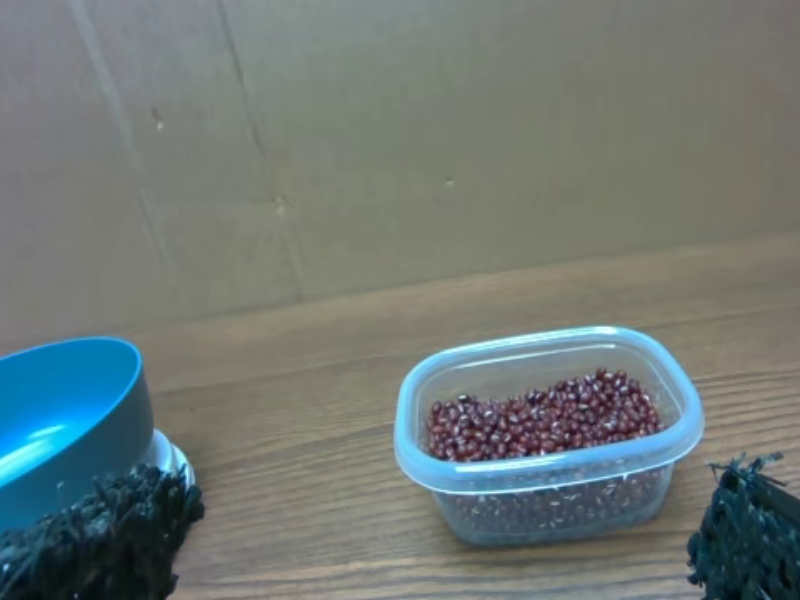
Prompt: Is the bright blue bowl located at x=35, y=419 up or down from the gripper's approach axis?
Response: The gripper should go down.

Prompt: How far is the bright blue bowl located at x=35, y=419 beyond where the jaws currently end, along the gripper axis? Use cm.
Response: About 23.2 cm, forward only.

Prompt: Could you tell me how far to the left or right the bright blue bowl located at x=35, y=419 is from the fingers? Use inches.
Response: Roughly 11.5 in to the left.

